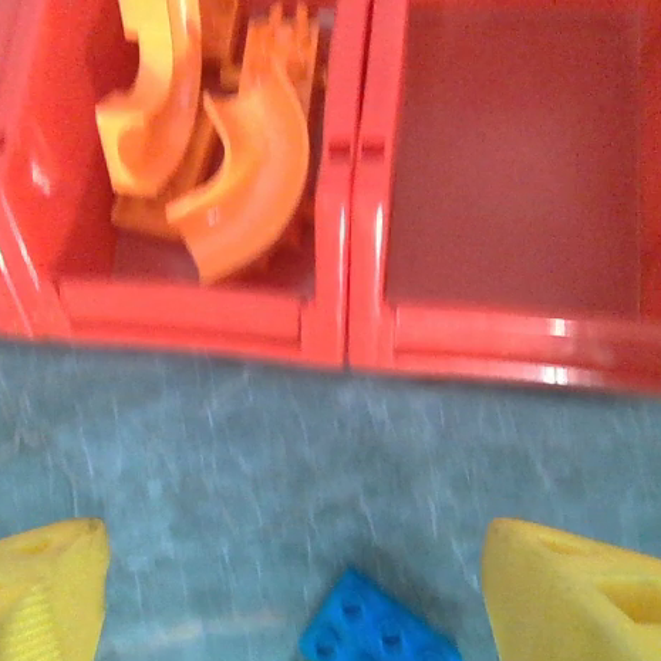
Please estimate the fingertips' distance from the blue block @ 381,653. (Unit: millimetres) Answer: roughly 120 mm
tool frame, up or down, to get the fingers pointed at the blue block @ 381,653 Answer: down
